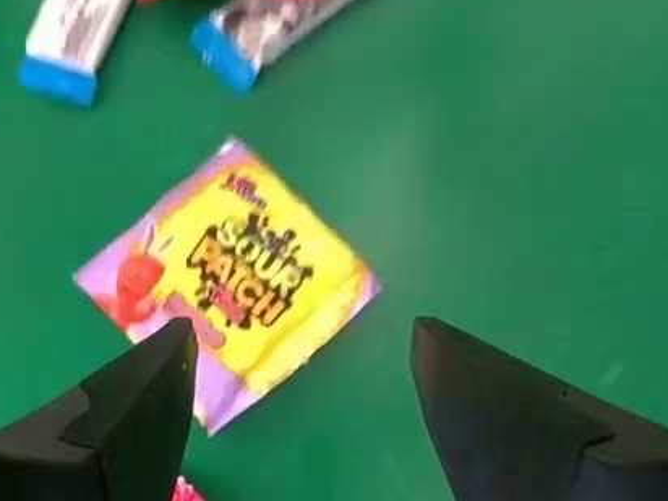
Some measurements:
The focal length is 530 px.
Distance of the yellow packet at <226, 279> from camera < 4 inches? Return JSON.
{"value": false}

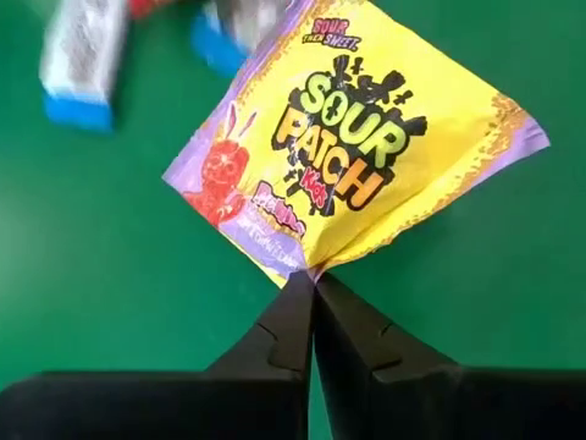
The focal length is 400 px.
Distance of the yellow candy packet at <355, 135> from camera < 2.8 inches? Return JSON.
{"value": false}

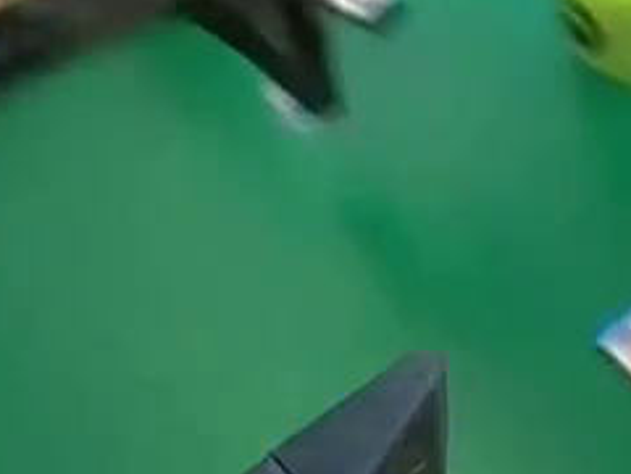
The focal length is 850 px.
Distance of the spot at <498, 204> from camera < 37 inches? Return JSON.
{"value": true}

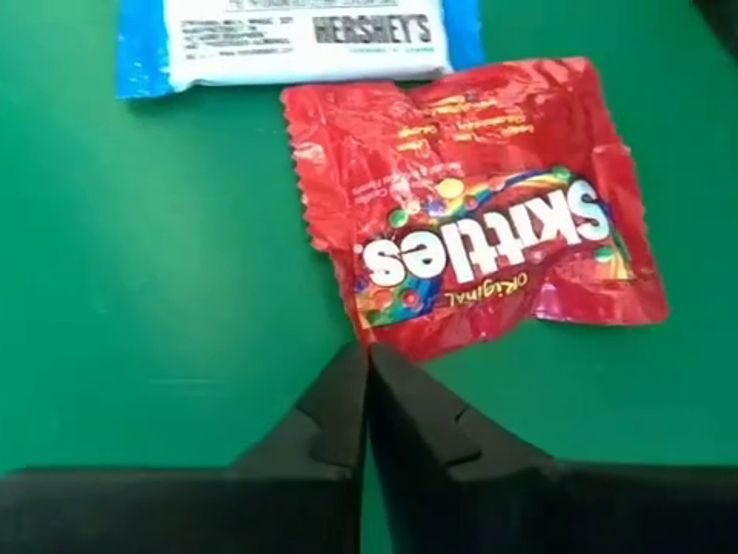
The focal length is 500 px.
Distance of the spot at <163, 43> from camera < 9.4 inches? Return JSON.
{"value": true}

